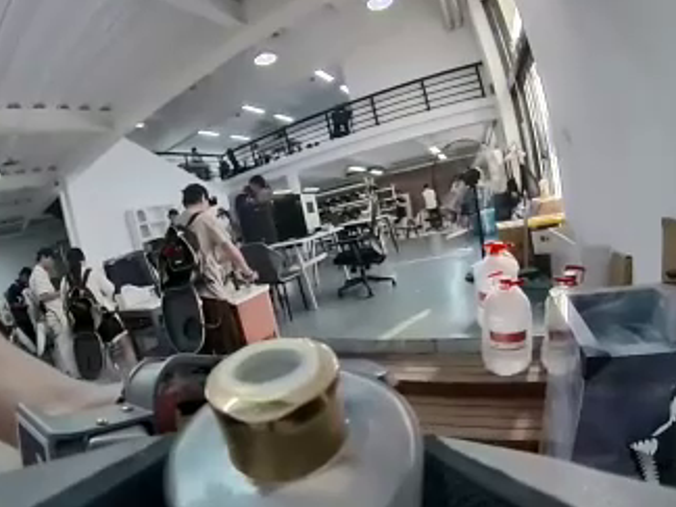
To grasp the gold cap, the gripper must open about 0.027 metres.
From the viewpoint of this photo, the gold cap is 0.063 metres away.
